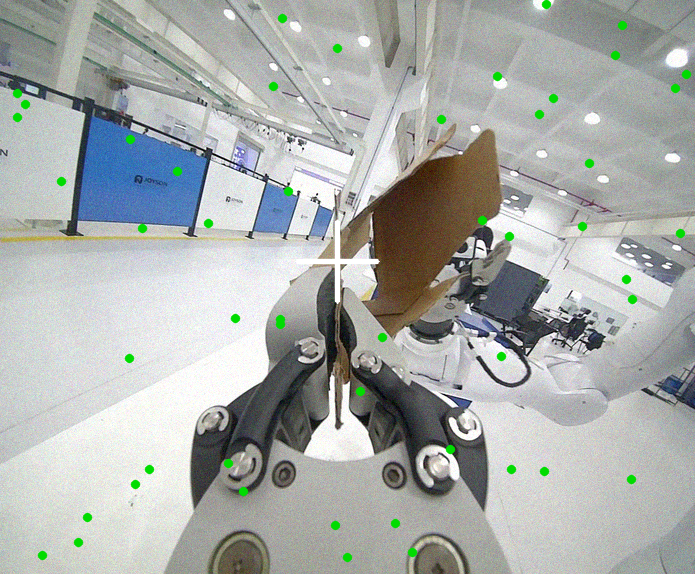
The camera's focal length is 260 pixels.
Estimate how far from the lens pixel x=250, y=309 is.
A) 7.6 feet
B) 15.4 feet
A
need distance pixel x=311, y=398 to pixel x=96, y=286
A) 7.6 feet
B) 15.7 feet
A
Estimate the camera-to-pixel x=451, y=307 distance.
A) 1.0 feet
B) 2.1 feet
A
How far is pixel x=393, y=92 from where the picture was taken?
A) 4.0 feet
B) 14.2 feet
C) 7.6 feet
B
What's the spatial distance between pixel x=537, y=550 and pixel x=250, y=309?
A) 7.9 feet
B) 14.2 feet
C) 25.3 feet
A
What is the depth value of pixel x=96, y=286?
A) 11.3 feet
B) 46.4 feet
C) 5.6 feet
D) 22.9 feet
C
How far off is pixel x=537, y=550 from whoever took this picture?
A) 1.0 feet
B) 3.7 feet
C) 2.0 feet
B
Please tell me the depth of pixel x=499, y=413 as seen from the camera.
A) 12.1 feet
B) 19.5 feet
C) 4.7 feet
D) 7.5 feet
D
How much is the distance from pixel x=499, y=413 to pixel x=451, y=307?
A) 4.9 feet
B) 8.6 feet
B
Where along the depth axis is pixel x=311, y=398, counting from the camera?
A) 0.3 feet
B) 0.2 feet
A
